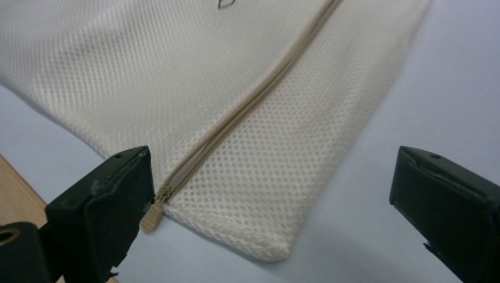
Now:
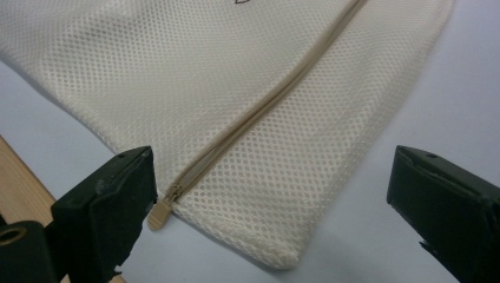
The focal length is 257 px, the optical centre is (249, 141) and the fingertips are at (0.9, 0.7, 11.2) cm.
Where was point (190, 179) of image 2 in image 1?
[178, 180]
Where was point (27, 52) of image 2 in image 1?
[21, 72]
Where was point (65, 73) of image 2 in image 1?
[57, 89]
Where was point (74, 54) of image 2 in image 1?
[66, 70]
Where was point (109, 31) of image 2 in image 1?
[97, 45]
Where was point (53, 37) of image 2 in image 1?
[44, 55]
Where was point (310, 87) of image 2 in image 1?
[294, 82]
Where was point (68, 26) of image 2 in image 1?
[58, 44]
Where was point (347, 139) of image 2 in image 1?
[332, 129]
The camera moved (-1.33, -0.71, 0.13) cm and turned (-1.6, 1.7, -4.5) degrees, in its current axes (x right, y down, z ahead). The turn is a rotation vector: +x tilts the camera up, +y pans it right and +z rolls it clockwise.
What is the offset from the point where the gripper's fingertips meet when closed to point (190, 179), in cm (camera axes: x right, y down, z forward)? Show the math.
In image 1: (178, 180)
Lens distortion: small
With the camera's turn undone = (178, 180) rotated by (1.6, -1.7, 4.5) degrees = (167, 167)
Disparity in x = 167 − 190 = -23 px
Pixels from centre = 167 − 249 = -82 px
Depth = (focal length × move right − pixels from centre × move ahead) / disparity = (257 × (-1.33) − (-82) × 0.13) / (-23) = (-341.81 − (-10.66)) / (-23) = -331.15 / (-23) = 14.4 cm
Right of the camera = (x − centre x) × depth / focal length = (190 − 249) × 14.4 / 257 = -3.3 cm
Down from the camera = (y − centre y) × depth / focal length = (179 − 141) × 14.4 / 257 = 2.1 cm
Offset = (right, down, depth) − fingertips = (-3.3, 2.1, 14.4) − (0.9, 0.7, 11.2) = (-4.2, 1.4, 3.2) cm
Is that point where the fingertips would close? no
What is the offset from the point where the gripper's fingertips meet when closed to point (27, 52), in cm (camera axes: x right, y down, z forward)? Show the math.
In image 1: (21, 72)
Lens distortion: small
With the camera's turn undone = (21, 72) rotated by (1.6, -1.7, 4.5) degrees = (12, 44)
Disparity in x = 12 − 27 = -15 px
Pixels from centre = 12 − 249 = -237 px
Depth = (focal length × move right − pixels from centre × move ahead) / disparity = (257 × (-1.33) − (-237) × 0.13) / (-15) = (-341.81 − (-30.81)) / (-15) = -311 / (-15) = 20.7 cm
Right of the camera = (x − centre x) × depth / focal length = (27 − 249) × 20.7 / 257 = -17.9 cm
Down from the camera = (y − centre y) × depth / focal length = (52 − 141) × 20.7 / 257 = -7.2 cm
Offset = (right, down, depth) − fingertips = (-17.9, -7.2, 20.7) − (0.9, 0.7, 11.2) = (-18.8, -7.9, 9.5) cm
Is that point where the fingertips would close? no
